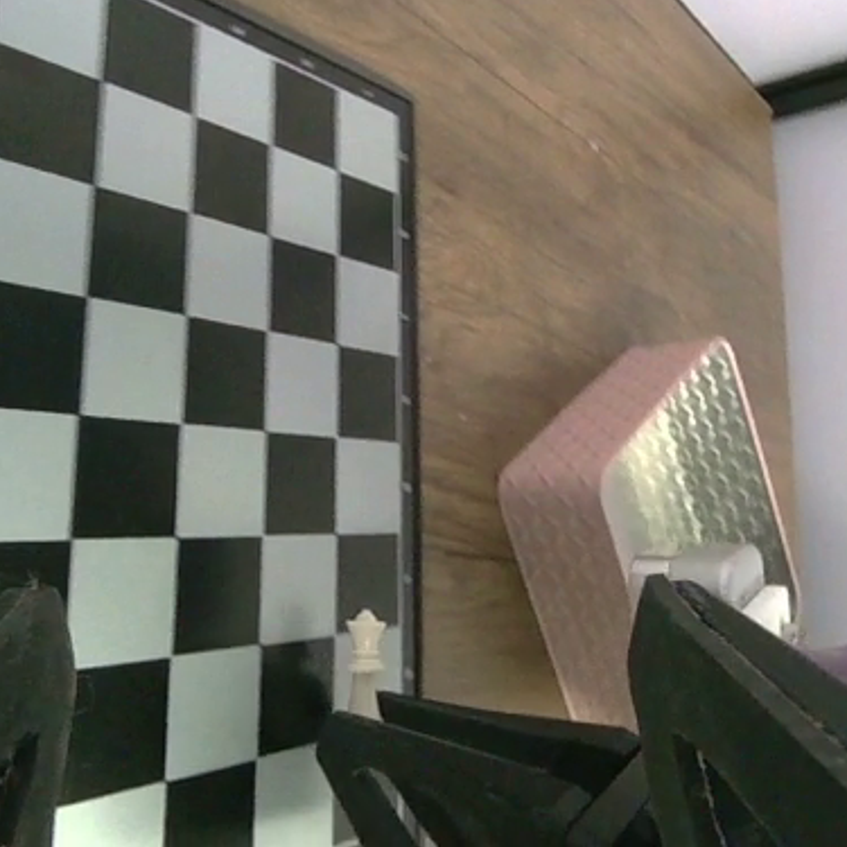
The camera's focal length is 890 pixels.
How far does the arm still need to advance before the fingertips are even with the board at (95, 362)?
5.4 in
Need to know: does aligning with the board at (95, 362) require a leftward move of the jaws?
Yes
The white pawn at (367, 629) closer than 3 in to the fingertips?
No
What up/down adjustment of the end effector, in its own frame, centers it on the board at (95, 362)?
Down by 1.6 in
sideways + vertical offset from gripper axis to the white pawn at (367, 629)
Right by 0.2 in and down by 5.2 in
